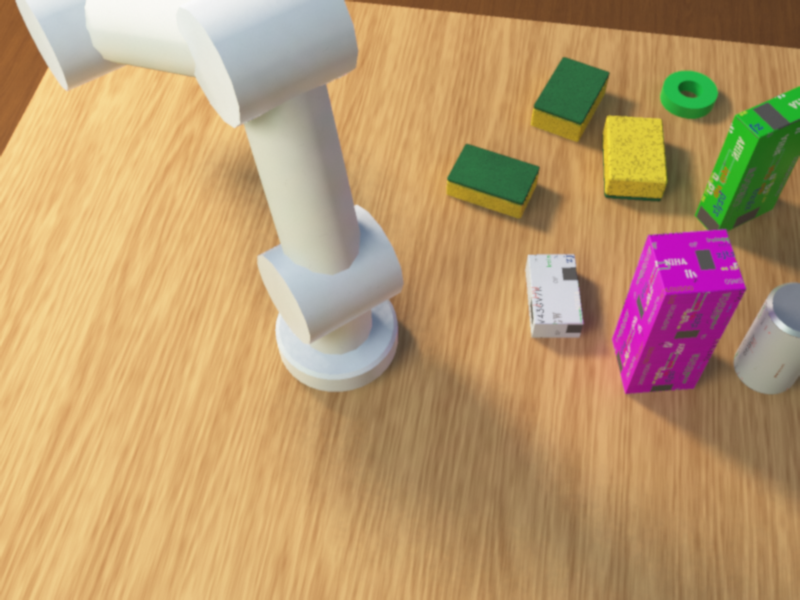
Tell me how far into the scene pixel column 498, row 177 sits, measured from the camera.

44.8 inches

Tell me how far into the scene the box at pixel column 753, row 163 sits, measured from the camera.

40.2 inches

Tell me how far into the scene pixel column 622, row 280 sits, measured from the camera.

43.0 inches

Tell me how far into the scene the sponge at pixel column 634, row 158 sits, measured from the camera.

45.1 inches

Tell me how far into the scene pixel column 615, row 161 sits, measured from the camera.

45.0 inches

